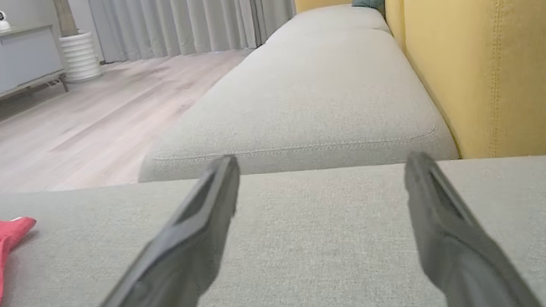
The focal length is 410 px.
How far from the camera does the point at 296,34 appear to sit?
5.507ft

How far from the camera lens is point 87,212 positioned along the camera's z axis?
493mm

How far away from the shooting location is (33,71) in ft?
9.49

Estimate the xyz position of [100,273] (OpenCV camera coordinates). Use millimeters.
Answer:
(-146, 102, 373)

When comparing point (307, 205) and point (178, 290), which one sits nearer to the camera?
point (178, 290)

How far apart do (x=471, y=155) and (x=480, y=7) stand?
0.768 feet

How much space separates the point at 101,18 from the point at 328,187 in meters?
4.25

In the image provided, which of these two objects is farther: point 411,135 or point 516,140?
point 411,135

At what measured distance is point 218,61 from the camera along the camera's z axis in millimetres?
3440

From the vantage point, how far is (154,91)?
9.112 feet

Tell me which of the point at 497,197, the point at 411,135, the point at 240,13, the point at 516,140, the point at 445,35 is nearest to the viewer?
the point at 497,197

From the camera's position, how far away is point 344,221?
0.37 m

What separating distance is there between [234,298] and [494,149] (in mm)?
454

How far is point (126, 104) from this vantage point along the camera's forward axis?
2585mm

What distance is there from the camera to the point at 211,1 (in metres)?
3.82

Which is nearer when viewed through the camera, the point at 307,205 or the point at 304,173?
the point at 307,205

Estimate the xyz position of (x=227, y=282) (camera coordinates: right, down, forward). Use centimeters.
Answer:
(-3.4, 9.9, 32.7)

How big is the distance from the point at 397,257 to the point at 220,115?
0.55 metres

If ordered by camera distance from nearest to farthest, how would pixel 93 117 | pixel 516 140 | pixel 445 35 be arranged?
pixel 516 140
pixel 445 35
pixel 93 117

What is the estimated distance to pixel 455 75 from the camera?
668 millimetres

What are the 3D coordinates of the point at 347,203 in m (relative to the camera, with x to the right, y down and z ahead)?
(0.074, 0.049, 0.402)

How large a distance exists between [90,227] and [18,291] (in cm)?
9.5

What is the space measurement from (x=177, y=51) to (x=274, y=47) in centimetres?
283.0
